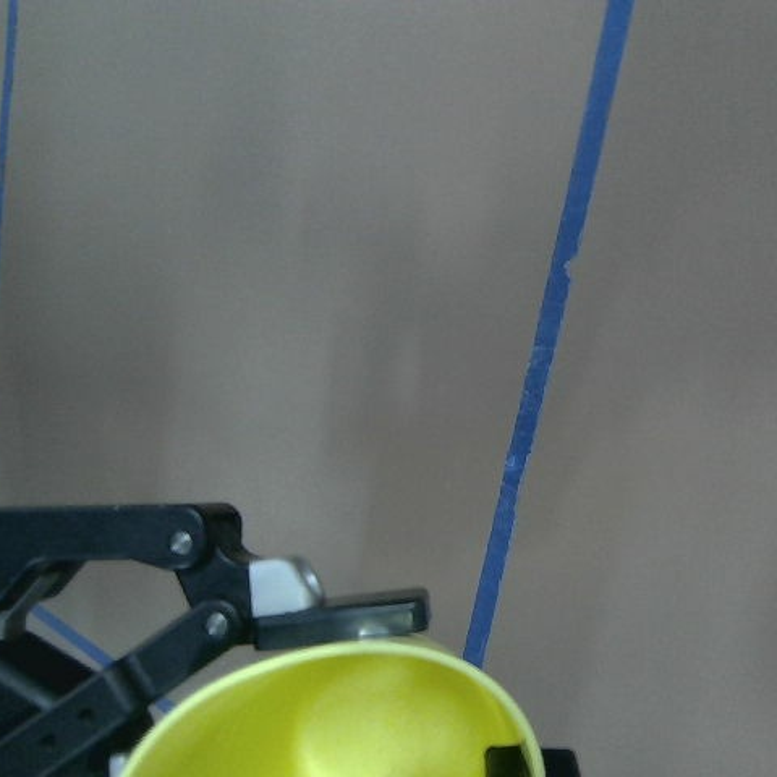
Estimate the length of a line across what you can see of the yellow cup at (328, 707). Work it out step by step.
True size ≈ 6.9 cm
Edge pixels: (178, 707), (517, 707)
Size in the image = 517 - 178 = 339 px
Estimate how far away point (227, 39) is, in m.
0.368
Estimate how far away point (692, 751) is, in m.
0.276
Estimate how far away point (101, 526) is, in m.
0.167
